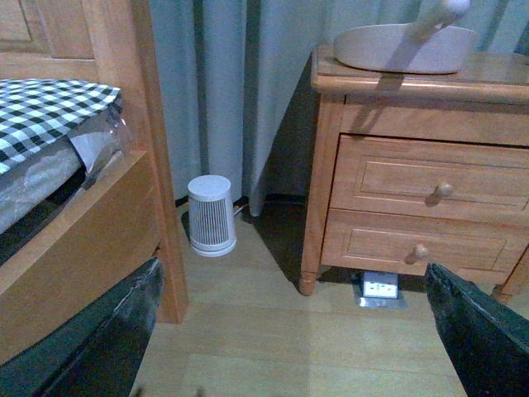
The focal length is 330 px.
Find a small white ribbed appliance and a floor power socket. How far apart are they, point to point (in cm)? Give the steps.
Small white ribbed appliance: at (211, 215), depth: about 83.2 cm
Floor power socket: at (379, 289), depth: about 73.0 cm
Difference across the image: about 42.2 cm
Depth difference = 83.2 - 73.0 = 10.2 cm
Distance = sqrt(difference across the image^2 + depth difference^2) = sqrt(42.2^2 + 10.2^2) = 43.4 cm
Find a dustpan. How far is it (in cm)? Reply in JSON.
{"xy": [405, 49], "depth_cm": 48.1}
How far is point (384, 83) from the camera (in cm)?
47.6
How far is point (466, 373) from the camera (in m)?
0.081
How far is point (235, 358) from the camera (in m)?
0.639
